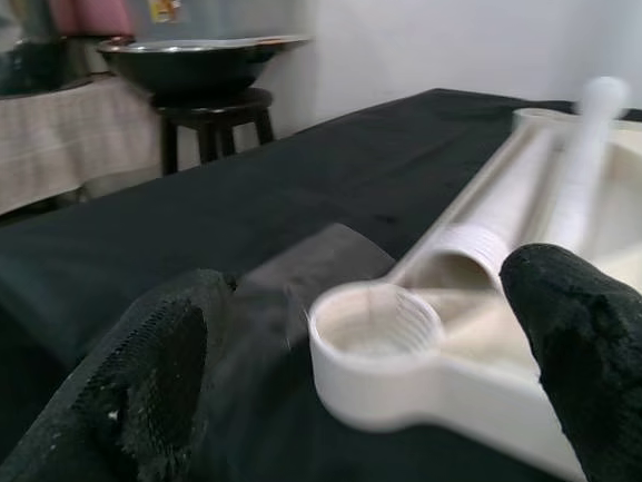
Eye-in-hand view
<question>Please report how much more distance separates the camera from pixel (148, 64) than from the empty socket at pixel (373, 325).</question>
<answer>Roughly 60.4 cm</answer>
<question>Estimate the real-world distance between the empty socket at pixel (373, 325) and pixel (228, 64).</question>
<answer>Roughly 77.8 cm</answer>
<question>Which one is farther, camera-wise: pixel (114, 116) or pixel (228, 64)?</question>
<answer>Pixel (114, 116)</answer>
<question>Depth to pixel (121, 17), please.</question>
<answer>Roughly 93.0 cm</answer>
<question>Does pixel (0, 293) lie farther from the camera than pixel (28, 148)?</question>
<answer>No</answer>
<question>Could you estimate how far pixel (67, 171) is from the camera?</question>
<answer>Roughly 99.1 cm</answer>
